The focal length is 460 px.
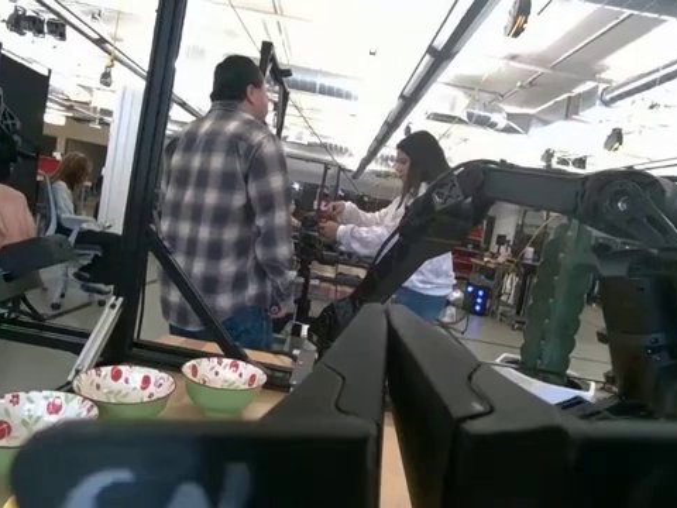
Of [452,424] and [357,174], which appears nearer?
[452,424]

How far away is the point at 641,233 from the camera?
0.369 metres

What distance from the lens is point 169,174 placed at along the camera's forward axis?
44.04 inches

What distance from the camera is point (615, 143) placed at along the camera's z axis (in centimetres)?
408.5

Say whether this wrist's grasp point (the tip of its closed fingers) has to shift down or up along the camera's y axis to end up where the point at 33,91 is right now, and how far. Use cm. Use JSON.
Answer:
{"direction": "up", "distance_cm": 90.8}

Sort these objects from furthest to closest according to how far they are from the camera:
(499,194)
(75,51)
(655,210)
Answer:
(75,51) → (499,194) → (655,210)

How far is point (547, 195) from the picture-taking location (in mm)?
453

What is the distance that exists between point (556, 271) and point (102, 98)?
14.618 feet

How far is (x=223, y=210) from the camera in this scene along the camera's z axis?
1.056 meters

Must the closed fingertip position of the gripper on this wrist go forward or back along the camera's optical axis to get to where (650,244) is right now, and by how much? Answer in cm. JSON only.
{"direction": "forward", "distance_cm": 25.8}

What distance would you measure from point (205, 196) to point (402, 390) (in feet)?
3.403

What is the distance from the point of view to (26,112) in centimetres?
242.6

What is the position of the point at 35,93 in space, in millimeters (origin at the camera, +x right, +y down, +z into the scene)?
(-1673, -885, 2485)

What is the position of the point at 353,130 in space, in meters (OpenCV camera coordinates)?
(0.148, -1.247, 4.607)

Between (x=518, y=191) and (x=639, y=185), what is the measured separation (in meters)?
0.123

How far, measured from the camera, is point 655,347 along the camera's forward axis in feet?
1.227

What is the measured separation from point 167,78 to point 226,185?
0.409m

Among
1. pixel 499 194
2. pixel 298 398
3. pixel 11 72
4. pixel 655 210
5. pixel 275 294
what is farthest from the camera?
pixel 11 72

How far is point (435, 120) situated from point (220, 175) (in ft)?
12.658

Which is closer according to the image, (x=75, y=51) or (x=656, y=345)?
(x=656, y=345)

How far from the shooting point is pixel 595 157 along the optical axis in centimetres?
414.4

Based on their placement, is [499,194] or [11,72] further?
[11,72]

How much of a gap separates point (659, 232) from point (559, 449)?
0.401 metres

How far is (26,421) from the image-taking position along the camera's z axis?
434 millimetres

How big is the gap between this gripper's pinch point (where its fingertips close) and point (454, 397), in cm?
4.7

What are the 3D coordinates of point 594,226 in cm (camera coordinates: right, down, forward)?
(22.8, -2.5, 40.7)

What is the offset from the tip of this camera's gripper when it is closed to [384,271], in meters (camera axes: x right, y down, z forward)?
(0.056, 0.008, 0.547)
